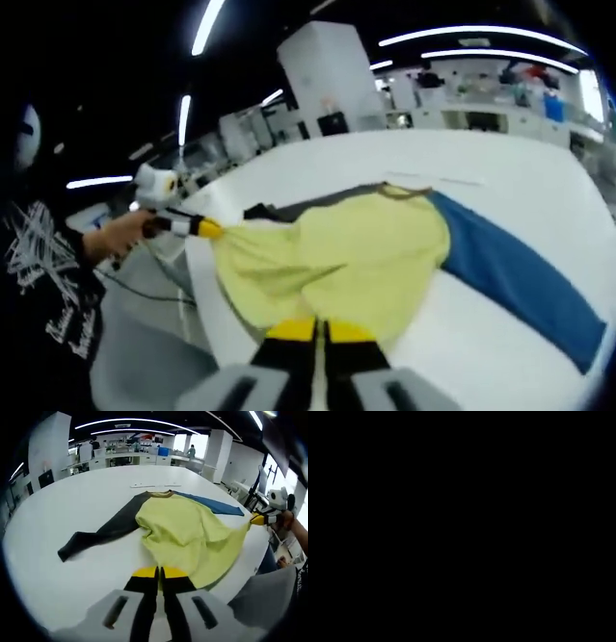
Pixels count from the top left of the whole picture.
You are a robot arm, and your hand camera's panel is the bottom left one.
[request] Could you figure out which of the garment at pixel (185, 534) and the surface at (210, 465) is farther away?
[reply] The surface at (210, 465).
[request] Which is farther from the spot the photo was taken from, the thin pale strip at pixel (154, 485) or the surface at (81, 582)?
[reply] The thin pale strip at pixel (154, 485).
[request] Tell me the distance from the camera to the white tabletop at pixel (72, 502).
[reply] About 0.347 metres.
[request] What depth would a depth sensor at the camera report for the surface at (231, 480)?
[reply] About 3.694 metres.
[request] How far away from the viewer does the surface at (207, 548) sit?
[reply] About 0.235 metres.
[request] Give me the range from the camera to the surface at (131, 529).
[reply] About 0.270 metres.
